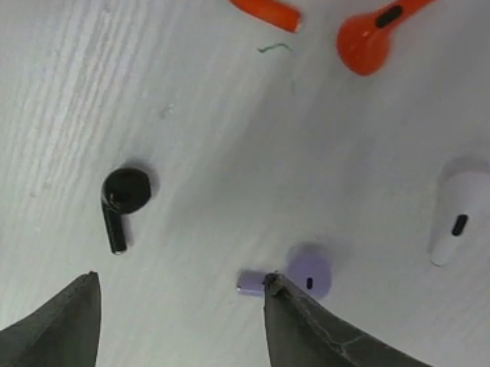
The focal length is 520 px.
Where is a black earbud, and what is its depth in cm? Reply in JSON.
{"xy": [125, 192], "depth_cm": 17.0}
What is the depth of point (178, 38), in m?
0.156
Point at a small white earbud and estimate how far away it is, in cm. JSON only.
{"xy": [470, 197], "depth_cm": 15.4}
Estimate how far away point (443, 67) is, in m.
0.147
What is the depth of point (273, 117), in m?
0.161
